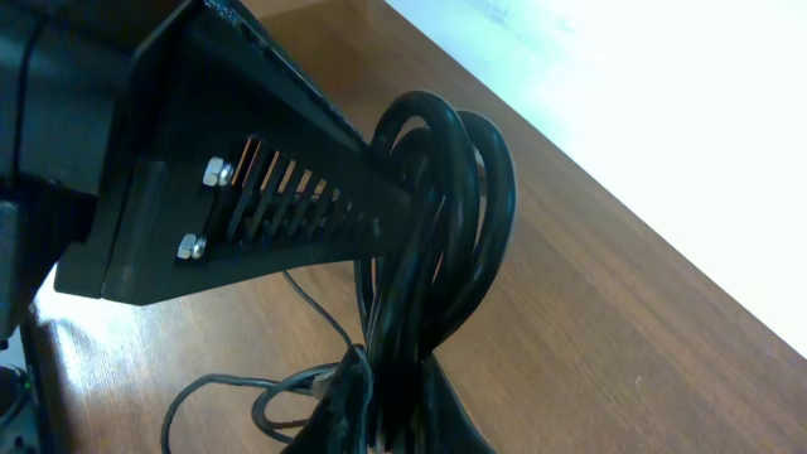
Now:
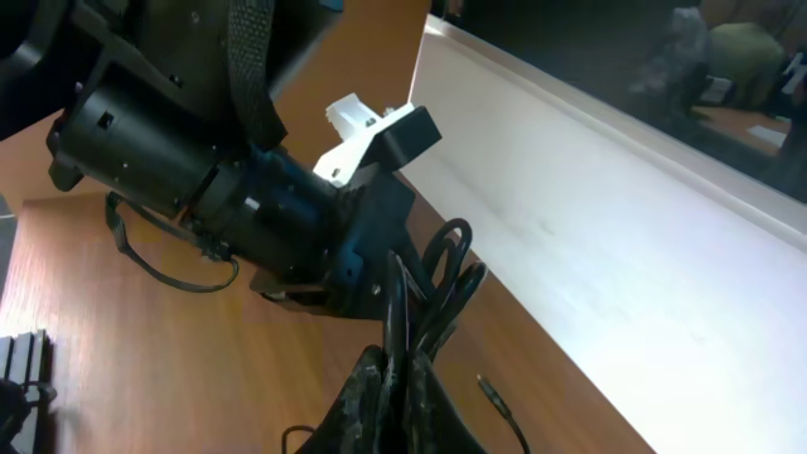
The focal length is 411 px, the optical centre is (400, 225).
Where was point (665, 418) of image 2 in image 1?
[710, 229]
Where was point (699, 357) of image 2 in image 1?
[763, 153]
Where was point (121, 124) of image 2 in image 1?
moved
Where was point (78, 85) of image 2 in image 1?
moved
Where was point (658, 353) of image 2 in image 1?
[708, 158]
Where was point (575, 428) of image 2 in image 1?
[606, 254]
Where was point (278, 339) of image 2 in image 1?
hidden
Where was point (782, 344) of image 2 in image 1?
out of view
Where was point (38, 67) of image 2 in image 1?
moved
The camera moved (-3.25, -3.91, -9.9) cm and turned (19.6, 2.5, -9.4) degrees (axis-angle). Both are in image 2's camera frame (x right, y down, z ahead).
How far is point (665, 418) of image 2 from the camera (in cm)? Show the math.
Same point in image 1: (710, 229)
Lens distortion: small
Without the rotation = (710, 229) rotated by (-19.6, -2.5, 9.4) degrees = (691, 427)
Parallax in x = 691 − 665 = 26 px
Pixels from centre = 691 − 400 = 291 px
Depth = (focal length × move right − pixels from centre × move ahead) / parallax = (411 × (-3.25) − 291 × (-9.9)) / 26 = (-1335.75 − (-2880.9)) / 26 = 1545.15 / 26 = 59.4 cm
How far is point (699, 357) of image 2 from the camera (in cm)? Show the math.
Same point in image 1: (763, 153)
Lens distortion: small
Without the rotation = (763, 153) rotated by (-19.6, -2.5, 9.4) degrees = (735, 353)
Parallax in x = 735 − 699 = 36 px
Pixels from centre = 735 − 400 = 335 px
Depth = (focal length × move right − pixels from centre × move ahead) / parallax = (411 × (-3.25) − 335 × (-9.9)) / 36 = (-1335.75 − (-3316.5)) / 36 = 1980.75 / 36 = 55.0 cm
